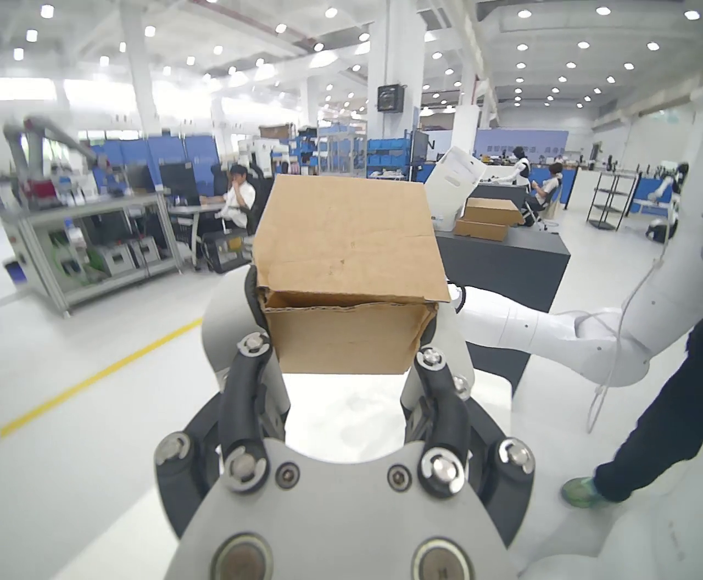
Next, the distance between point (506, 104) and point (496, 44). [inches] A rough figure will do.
57
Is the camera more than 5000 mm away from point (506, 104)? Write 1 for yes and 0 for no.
1
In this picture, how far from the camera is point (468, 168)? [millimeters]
1216
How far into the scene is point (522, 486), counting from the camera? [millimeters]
66
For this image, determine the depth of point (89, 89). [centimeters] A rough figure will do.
510
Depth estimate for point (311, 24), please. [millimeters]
6323
